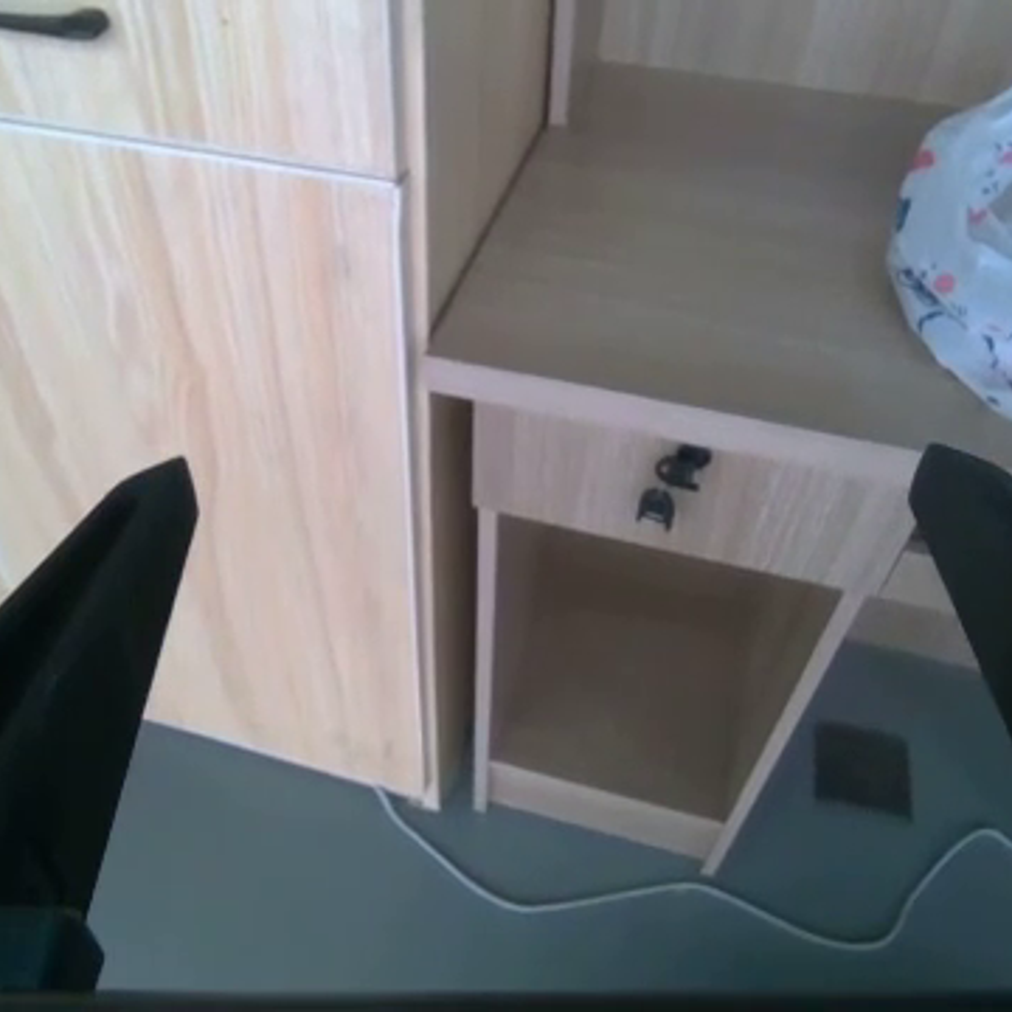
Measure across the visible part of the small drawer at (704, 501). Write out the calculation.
Physical size ~ 28.5 cm
Opposite edges: (476, 452), (902, 544)
Size in the image = sqrt((902 - 476)**2 + (544 - 452)**2) = 436 px
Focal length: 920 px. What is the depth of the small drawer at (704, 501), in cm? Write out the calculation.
Distance = focal length * physical size / size in the image = 920 * 28.5 / 436 = 60.1 cm
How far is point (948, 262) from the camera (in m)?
0.538
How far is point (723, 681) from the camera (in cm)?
106.1
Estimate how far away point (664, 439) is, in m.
0.571
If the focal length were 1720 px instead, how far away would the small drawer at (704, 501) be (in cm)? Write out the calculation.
Distance = focal length * physical size / size in the image = 1720 * 28.5 / 436 = 112.4 cm
